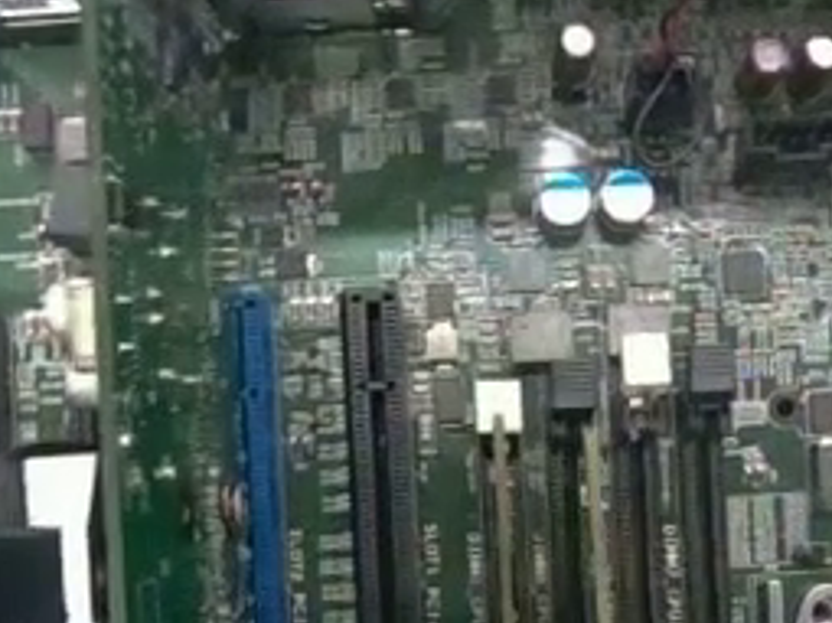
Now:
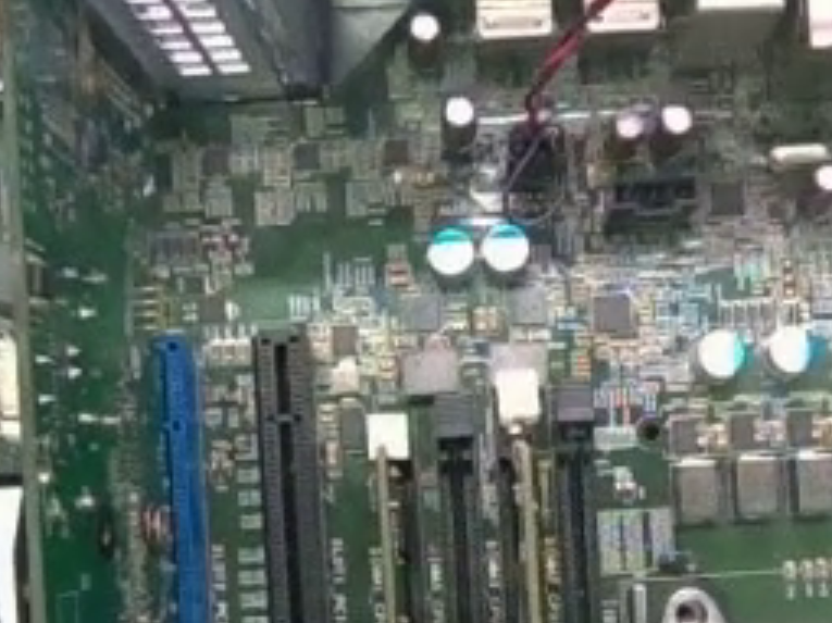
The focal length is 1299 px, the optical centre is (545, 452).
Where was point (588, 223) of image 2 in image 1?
[716, 171]
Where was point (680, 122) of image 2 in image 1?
[827, 55]
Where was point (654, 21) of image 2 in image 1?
out of view
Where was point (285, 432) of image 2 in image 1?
[377, 401]
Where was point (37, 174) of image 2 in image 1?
[118, 81]
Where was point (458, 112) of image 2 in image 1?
[577, 40]
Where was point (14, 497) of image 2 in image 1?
[87, 464]
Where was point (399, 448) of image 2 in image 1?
[513, 419]
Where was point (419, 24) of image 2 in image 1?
out of view
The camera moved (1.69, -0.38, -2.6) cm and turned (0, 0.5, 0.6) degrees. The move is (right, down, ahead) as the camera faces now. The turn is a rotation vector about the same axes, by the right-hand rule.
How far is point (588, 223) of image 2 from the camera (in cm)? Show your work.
Match in image 1: (716, 171)
Lens distortion: small
Corrected for the turn = (716, 171) rotated by (0, -0.5, -0.6) degrees = (702, 170)
Disparity in x = 702 − 588 = 114 px
Pixels from centre = 702 − 545 = 157 px
Depth = (focal length × move right − pixels from centre × move ahead) / disparity = (1299 × 1.69 − 157 × (-2.6)) / 114 = (2195.31 − (-408.2)) / 114 = 2603.51 / 114 = 22.8 cm
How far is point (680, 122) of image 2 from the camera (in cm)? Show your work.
Match in image 1: (827, 55)
Lens distortion: small
Corrected for the turn = (827, 55) rotated by (0, -0.5, -0.6) degrees = (811, 53)
Disparity in x = 811 − 680 = 131 px
Pixels from centre = 811 − 545 = 266 px
Depth = (focal length × move right − pixels from centre × move ahead) / disparity = (1299 × 1.69 − 266 × (-2.6)) / 131 = (2195.31 − (-691.6)) / 131 = 2886.91 / 131 = 22.0 cm
